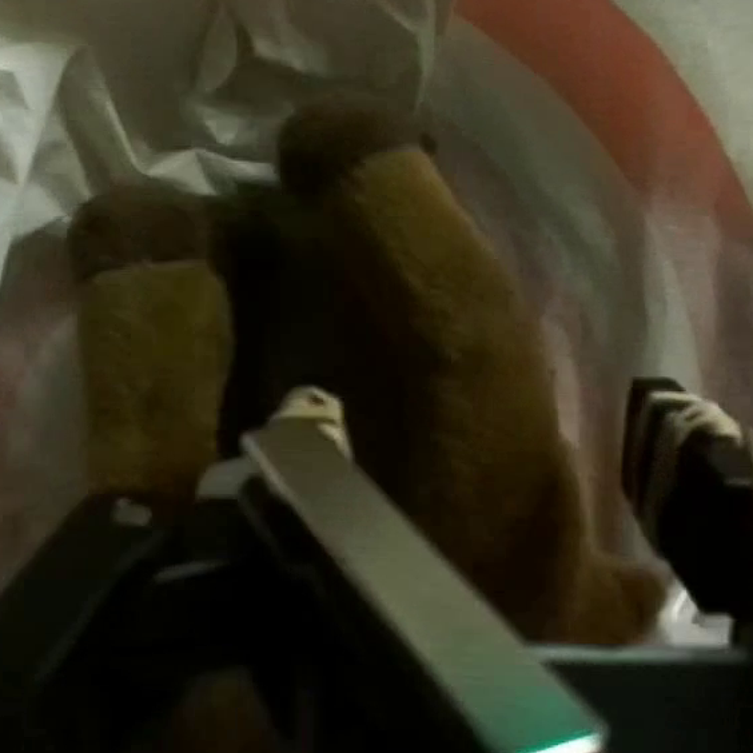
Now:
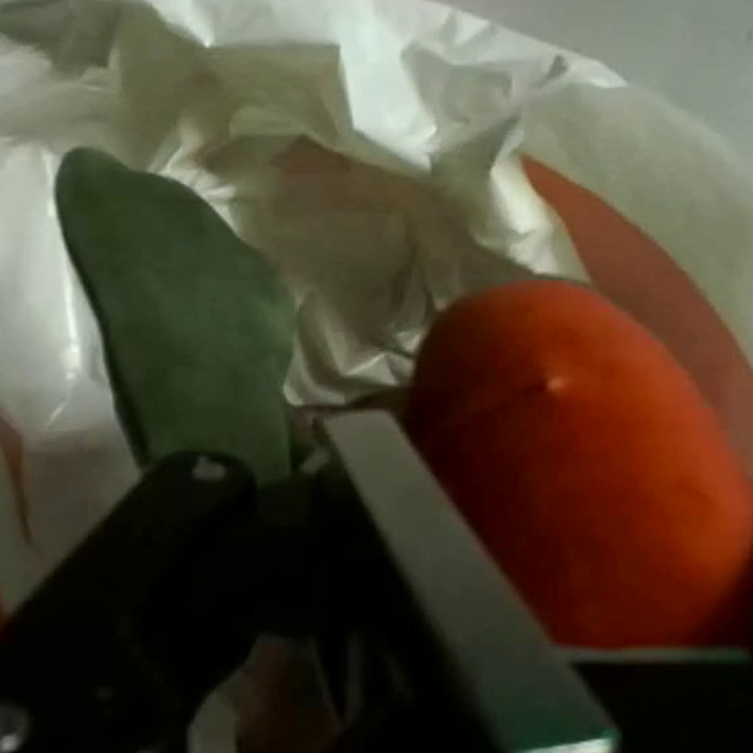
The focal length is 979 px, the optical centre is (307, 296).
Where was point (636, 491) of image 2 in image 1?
on the gripper
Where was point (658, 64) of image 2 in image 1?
out of view
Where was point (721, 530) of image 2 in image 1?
on the gripper
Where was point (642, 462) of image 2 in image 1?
on the gripper
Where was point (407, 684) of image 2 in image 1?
on the gripper
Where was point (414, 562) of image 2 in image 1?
on the gripper
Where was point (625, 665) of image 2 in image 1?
on the gripper
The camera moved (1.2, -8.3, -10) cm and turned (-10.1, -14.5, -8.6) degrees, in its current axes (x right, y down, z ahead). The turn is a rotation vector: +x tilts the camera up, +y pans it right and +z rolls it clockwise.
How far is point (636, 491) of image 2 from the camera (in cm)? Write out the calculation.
In image 1: it moves with the camera, so can't triangulate
Depth by eye ≈ 11.5 cm
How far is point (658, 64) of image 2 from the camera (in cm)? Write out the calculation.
In image 1: out of view, so can't triangulate
Depth by eye ≈ 29.0 cm
